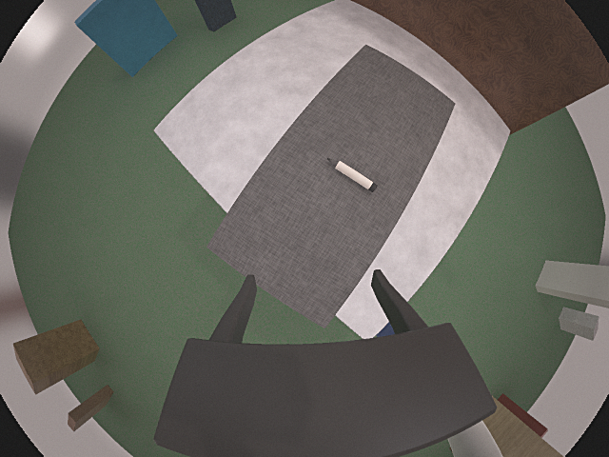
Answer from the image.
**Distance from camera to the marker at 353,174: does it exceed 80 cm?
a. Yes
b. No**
b. No

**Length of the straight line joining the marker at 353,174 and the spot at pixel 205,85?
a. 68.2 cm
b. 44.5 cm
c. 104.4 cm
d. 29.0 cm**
b. 44.5 cm

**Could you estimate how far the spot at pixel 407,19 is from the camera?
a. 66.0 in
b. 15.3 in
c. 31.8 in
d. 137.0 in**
b. 15.3 in

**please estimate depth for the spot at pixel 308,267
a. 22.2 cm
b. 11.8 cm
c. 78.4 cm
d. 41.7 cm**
d. 41.7 cm

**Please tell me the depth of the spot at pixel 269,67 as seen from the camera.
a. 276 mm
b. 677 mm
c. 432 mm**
c. 432 mm

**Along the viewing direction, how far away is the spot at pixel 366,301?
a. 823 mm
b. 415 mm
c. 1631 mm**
b. 415 mm

